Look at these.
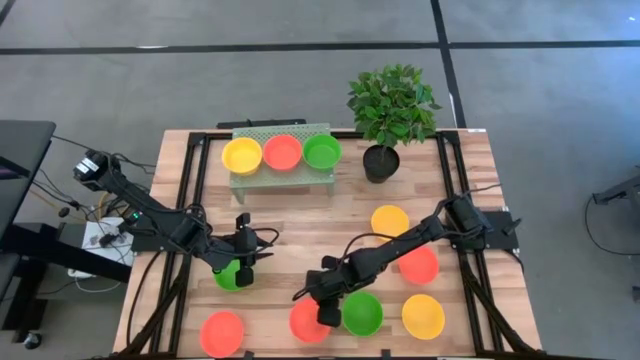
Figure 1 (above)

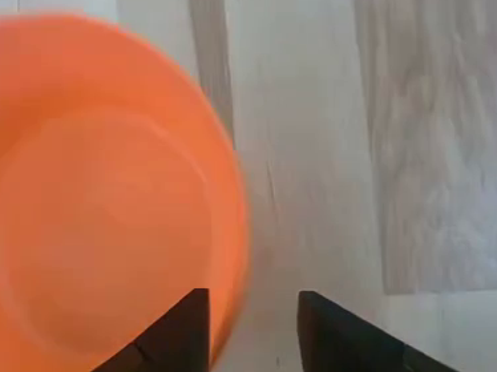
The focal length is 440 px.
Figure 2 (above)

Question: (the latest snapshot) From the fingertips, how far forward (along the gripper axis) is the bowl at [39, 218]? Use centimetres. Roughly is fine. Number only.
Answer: 5

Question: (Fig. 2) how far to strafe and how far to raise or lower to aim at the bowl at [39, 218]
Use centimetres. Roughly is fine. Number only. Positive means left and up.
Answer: [7, 1]

